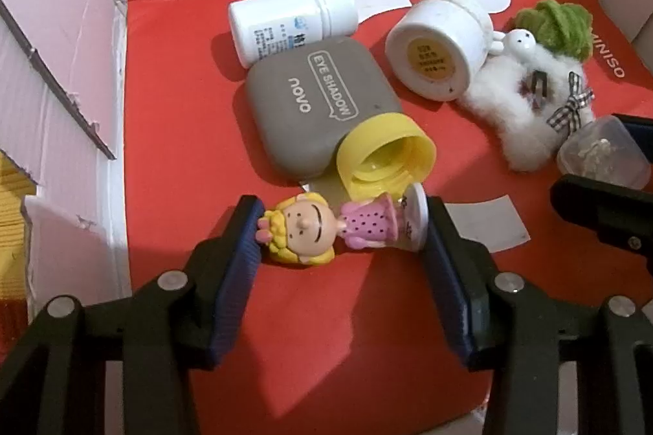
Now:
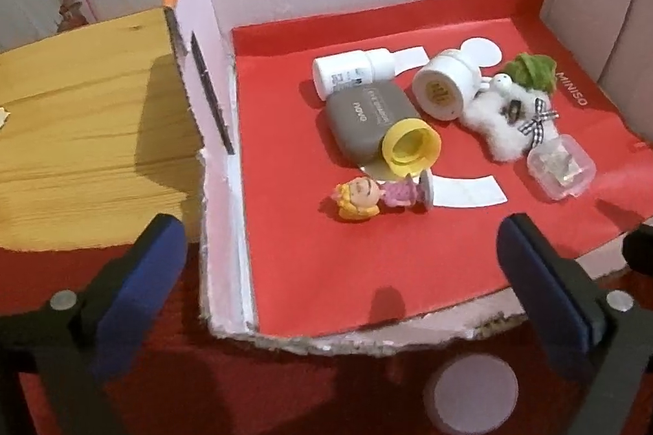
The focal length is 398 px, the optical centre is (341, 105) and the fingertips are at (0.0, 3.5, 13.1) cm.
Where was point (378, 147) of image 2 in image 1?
[331, 158]
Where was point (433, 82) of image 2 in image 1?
[420, 42]
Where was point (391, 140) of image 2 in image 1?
[355, 150]
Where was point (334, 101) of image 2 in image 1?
[259, 74]
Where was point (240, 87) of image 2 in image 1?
[131, 46]
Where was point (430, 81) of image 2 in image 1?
[416, 40]
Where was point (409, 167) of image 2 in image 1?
[383, 186]
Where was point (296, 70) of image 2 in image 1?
[212, 17]
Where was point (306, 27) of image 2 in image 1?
out of view
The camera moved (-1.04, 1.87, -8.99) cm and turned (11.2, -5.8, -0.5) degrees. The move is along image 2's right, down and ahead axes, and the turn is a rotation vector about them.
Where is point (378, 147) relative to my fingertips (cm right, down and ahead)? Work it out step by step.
In image 1: (331, 158)
Lens distortion: small
Without the rotation = (331, 158) rotated by (-11.2, 5.8, 0.5) degrees = (371, 241)
Disparity in y = 241 - 147 = 94 px
Pixels from centre = 241 - 105 = 136 px
Depth = (focal length · move down - pixels from centre · move ahead) / disparity = (398 · 1.87 - 136 · (-8.99)) / 94 = (744.26 - (-1222.64)) / 94 = 1966.9 / 94 = 20.9 cm
Right of the camera = (x - centre x) · depth / focal length = (378 - 341) · 20.9 / 398 = 1.9 cm
Down from the camera = (y - centre y) · depth / focal length = (147 - 105) · 20.9 / 398 = 2.2 cm
Offset = (right, down, depth) - fingertips = (1.9, 2.2, 20.9) - (0.0, 3.5, 13.1) = (1.9, -1.3, 7.8) cm
Would closing now pinch that exact spot? no
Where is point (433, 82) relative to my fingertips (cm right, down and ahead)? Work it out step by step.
In image 1: (420, 42)
Lens distortion: small
Without the rotation = (420, 42) rotated by (-11.2, 5.8, 0.5) degrees = (462, 121)
Disparity in y = 121 - 82 = 39 px
Pixels from centre = 121 - 105 = 16 px
Depth = (focal length · move down - pixels from centre · move ahead) / disparity = (398 · 1.87 - 16 · (-8.99)) / 39 = (744.26 - (-143.84)) / 39 = 888.1 / 39 = 22.8 cm
Right of the camera ≈ 5.4 cm
Down from the camera ≈ -1.4 cm
Offset = (right, down, depth) - fingertips = (5.4, -1.4, 22.8) - (0.0, 3.5, 13.1) = (5.4, -4.9, 9.7) cm
Would closing now pinch that exact spot? no
